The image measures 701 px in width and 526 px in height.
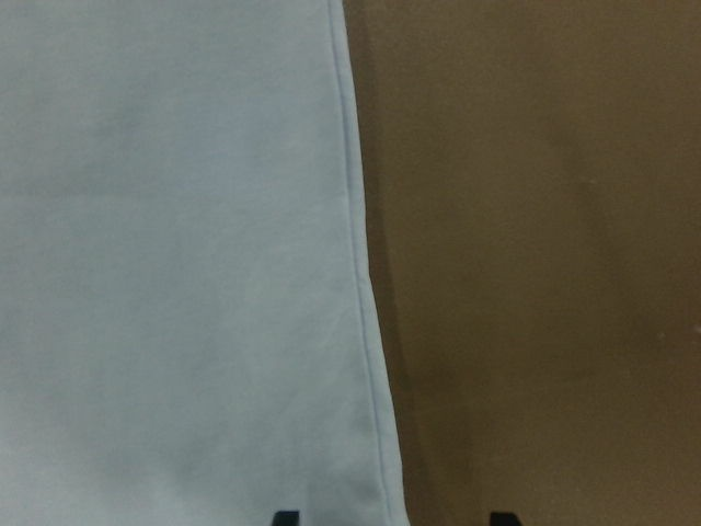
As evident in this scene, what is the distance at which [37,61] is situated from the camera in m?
0.152

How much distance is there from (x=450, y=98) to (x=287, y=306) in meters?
0.081

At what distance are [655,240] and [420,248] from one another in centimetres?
7.4

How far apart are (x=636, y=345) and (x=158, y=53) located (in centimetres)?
17.3

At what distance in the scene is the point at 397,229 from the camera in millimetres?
156

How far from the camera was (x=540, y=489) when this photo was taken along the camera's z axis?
0.157 meters

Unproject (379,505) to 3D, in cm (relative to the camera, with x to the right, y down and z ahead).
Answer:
(0.8, 7.4, 15.4)

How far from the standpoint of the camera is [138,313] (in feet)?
0.497

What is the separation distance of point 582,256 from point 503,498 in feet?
0.258

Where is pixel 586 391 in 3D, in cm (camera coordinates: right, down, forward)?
(7.3, 4.1, 15.8)

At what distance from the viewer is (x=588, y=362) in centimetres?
15.8

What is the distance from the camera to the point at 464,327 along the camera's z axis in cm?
15.6

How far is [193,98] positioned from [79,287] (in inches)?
2.61

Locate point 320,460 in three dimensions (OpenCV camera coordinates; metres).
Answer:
(-0.010, 0.060, 0.153)

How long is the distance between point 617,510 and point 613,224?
0.293ft

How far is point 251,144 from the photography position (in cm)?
15.3

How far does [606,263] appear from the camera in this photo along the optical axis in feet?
0.519

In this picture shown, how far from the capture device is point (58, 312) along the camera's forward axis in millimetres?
151
